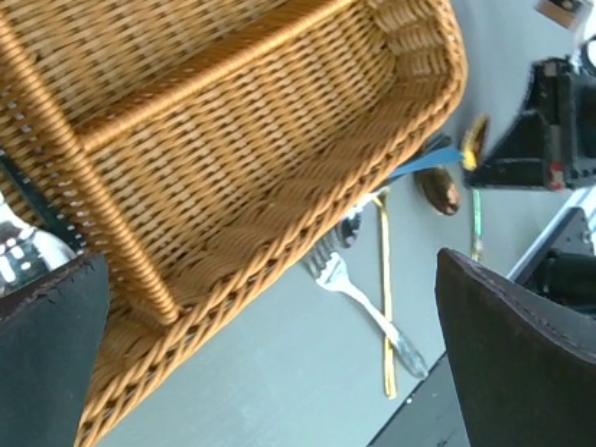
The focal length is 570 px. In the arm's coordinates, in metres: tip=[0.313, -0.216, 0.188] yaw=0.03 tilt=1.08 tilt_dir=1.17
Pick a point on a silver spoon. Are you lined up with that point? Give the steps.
Silver spoon: at (22, 250)
Spot straight below the gripper: (112, 250)
Offset right in the picture ≈ -0.027 m
Offset up in the picture ≈ 0.000 m
Picture right, in the arm's axes = (cos(yaw), sin(yaw)) = (cos(0.03), sin(0.03)) = (1.000, 0.030)
Picture up, in the arm's axes = (-sin(yaw), cos(yaw)) = (-0.030, 1.000)
Move = offset right × picture right + offset up × picture up = -0.027 × (1.000, 0.030) + 0.000 × (-0.030, 1.000) = (-0.027, -0.001) m
Goal = tip + move = (0.313, -0.216) + (-0.027, -0.001) = (0.286, -0.217) m
Length of the move = √((-0.027)² + (-0.001)²) = 0.027 m
Lined up (within 0.02 m)? 0.027 ≥ 0.02, so no
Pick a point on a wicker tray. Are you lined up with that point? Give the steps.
Wicker tray: at (205, 39)
Spot straight below the gripper: (112, 250)
Offset right in the picture ≈ 0.073 m
Offset up in the picture ≈ 0.118 m
Picture right, in the arm's axes = (cos(yaw), sin(yaw)) = (cos(0.03), sin(0.03)) = (1.000, 0.030)
Picture up, in the arm's axes = (-sin(yaw), cos(yaw)) = (-0.030, 1.000)
Move = offset right × picture right + offset up × picture up = 0.073 × (1.000, 0.030) + 0.118 × (-0.030, 1.000) = (0.069, 0.120) m
Goal = tip + move = (0.313, -0.216) + (0.069, 0.120) = (0.382, -0.096) m
Length of the move = √(0.069² + 0.120²) = 0.138 m
Lined up (within 0.02 m)? 0.138 ≥ 0.02, so no
